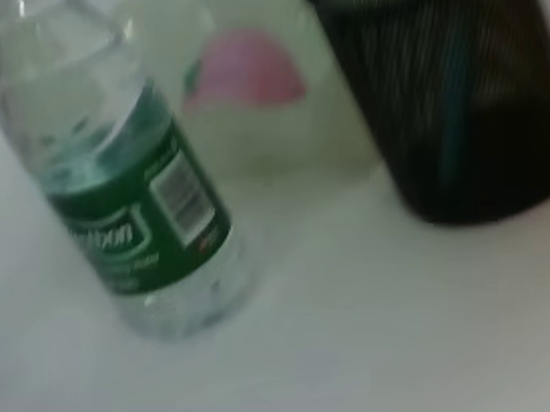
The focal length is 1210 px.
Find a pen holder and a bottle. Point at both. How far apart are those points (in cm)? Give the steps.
Pen holder: pixel (448, 57), depth ≈ 42.5 cm
Bottle: pixel (83, 113), depth ≈ 43.9 cm
Gap across the image ≈ 13.1 cm
Depth gap = 43.9 − 42.5 = 1.4 cm
Total distance = √(gap across the image² + depth gap²) = √(13.1² + 1.4²) = 13.2 cm
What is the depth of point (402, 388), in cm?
41.0
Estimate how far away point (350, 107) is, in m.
0.528
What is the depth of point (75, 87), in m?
0.436
